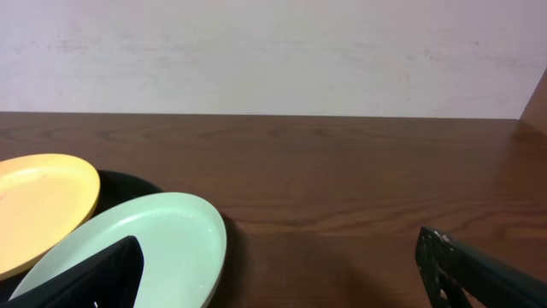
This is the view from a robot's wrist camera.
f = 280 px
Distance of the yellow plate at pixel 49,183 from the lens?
~359 mm

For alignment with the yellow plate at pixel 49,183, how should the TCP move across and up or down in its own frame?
Left: 291 mm / down: 114 mm

